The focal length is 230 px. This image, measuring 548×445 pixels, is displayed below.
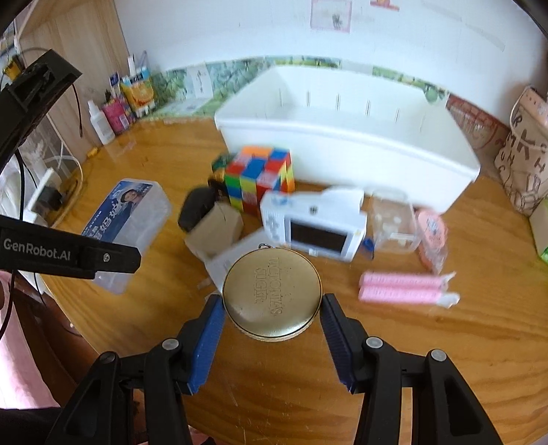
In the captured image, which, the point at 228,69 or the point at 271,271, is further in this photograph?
the point at 228,69

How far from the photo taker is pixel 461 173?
0.170 m

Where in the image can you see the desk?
(466, 342)

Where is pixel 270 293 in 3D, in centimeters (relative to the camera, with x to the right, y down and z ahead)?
(-0.2, 3.4, 10.7)

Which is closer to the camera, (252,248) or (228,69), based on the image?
(252,248)

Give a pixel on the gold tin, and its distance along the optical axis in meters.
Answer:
(271, 297), 0.106 meters

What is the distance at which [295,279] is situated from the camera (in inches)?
4.38

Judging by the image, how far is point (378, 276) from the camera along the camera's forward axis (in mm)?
178

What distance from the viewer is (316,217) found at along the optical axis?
0.178 m

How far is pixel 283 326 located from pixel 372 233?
0.166m

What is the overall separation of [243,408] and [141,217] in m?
0.169

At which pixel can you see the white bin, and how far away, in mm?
(347, 135), 199 mm

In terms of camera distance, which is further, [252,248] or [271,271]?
[252,248]

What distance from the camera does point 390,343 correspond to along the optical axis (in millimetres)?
159

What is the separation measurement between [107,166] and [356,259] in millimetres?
490

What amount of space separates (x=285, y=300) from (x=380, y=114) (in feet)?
1.348

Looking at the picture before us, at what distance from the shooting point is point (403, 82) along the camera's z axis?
0.310m

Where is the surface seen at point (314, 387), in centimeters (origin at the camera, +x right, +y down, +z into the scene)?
(3.3, 13.1, 14.5)

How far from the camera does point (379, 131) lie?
1.148 feet

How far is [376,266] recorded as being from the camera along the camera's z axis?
0.675 feet
